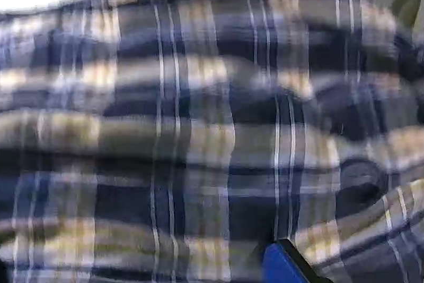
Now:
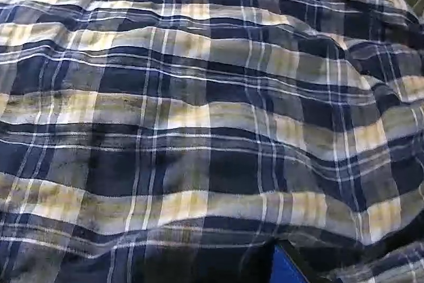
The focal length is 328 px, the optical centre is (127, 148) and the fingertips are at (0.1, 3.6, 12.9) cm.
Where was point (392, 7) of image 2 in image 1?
[374, 27]
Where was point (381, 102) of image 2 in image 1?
[353, 192]
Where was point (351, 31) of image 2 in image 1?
[318, 64]
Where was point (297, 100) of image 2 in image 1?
[224, 203]
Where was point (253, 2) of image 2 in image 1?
[178, 48]
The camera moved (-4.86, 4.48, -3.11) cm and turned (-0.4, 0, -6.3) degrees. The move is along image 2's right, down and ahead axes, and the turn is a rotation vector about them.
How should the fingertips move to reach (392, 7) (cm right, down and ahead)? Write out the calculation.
In image 1: (374, 27)
Lens distortion: too large to triangulate
Depth by eye ≈ 13.5 cm
Right of the camera ≈ 16.0 cm
Down from the camera ≈ -8.5 cm
Offset = (right, down, depth) − fingertips = (16.0, -8.5, 13.5) − (0.1, 3.6, 12.9) = (15.9, -12.1, 0.6) cm
Between the fingers? no
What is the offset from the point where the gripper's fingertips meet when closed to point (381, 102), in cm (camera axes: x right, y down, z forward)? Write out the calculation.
In image 1: (353, 192)
Lens distortion: too large to triangulate
Depth by eye ≈ 12.5 cm
Right of the camera ≈ 12.5 cm
Down from the camera ≈ -2.3 cm
Offset = (right, down, depth) − fingertips = (12.5, -2.3, 12.5) − (0.1, 3.6, 12.9) = (12.4, -5.9, -0.4) cm
Between the fingers? no
